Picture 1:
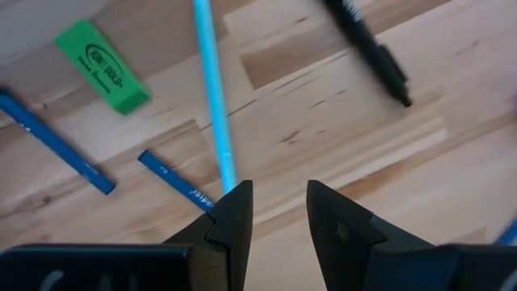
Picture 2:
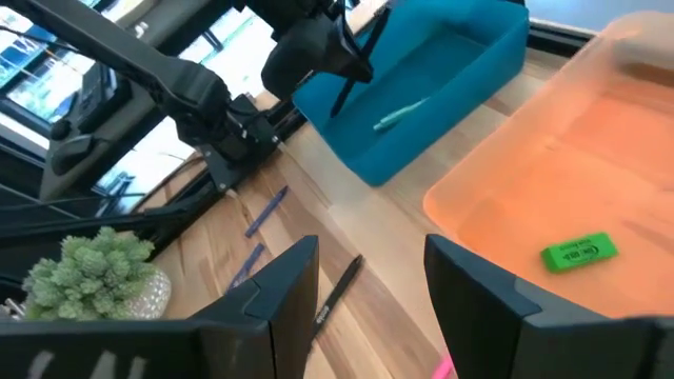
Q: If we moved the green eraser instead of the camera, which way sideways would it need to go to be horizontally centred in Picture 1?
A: Right
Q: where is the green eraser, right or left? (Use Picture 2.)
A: Right
